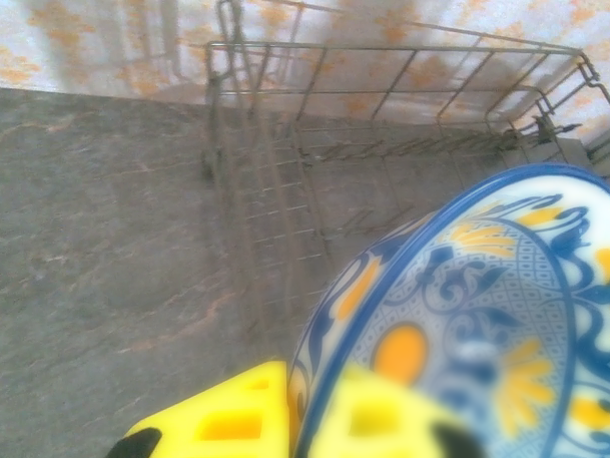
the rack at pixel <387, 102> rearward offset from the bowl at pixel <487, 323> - 43 cm
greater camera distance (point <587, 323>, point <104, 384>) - point <104, 384>
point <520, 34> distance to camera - 48 cm
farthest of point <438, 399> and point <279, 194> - point <279, 194>
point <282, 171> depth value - 52 cm
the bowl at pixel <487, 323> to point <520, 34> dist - 48 cm
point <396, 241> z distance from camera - 8 cm
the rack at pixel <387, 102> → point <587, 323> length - 50 cm
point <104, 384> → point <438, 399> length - 35 cm
